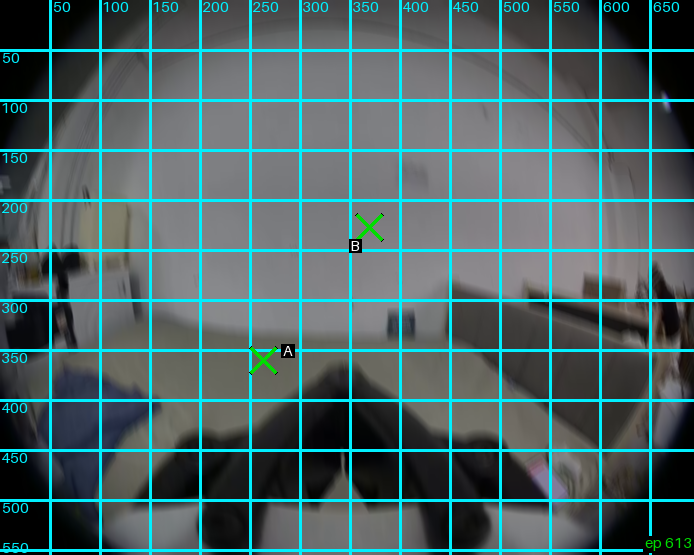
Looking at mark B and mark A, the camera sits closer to mark A.
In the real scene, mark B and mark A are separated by 86.2 centimeters, point to point.
